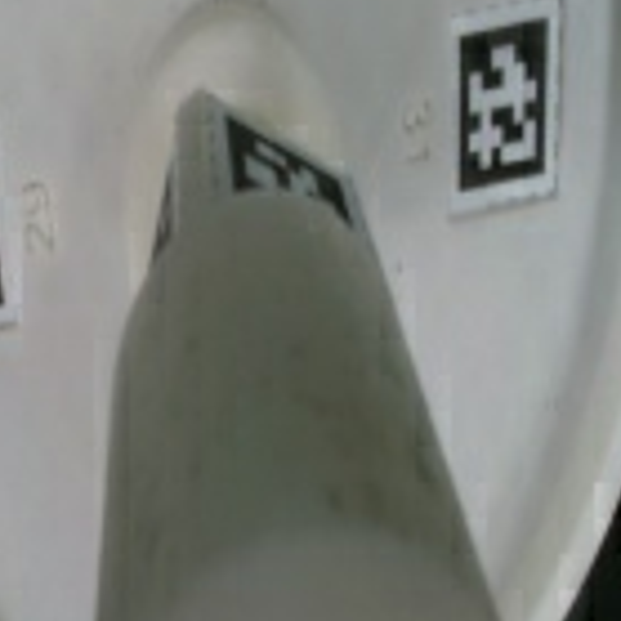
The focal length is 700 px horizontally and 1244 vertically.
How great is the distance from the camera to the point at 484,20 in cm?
16.2

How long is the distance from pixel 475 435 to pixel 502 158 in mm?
39

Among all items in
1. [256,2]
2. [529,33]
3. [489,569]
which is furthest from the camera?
[489,569]

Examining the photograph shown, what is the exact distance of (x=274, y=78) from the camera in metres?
0.135

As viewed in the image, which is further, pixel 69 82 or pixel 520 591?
pixel 520 591

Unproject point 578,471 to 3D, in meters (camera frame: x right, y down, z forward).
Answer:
(0.067, 0.023, 0.184)

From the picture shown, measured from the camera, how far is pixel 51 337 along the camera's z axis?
157mm

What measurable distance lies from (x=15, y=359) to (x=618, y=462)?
0.147 m

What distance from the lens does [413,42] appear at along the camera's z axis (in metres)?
0.160

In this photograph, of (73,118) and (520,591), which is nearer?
(73,118)

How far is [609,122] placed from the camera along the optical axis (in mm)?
171

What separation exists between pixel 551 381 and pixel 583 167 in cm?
3.0

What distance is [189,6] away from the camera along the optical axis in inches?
5.78

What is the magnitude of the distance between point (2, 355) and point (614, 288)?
5.70 inches

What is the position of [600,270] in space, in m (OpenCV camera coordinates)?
(0.069, -0.005, 0.177)

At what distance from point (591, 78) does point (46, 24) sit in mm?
121

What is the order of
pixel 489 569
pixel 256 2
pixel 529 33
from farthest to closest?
pixel 489 569, pixel 529 33, pixel 256 2

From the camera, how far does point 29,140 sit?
149 millimetres

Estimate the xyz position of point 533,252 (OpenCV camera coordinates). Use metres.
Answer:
(0.053, -0.008, 0.174)

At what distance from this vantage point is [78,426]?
162 millimetres

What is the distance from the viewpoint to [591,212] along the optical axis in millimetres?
175

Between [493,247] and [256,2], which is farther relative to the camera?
[493,247]
